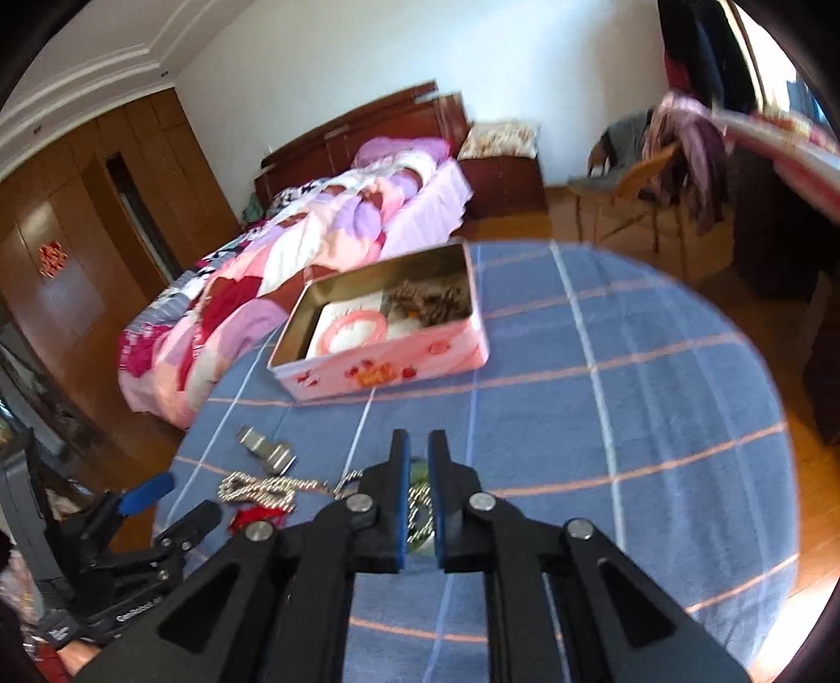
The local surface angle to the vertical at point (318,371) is 2 deg.
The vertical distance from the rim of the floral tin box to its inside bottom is 42 millimetres.
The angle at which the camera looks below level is 36 deg.
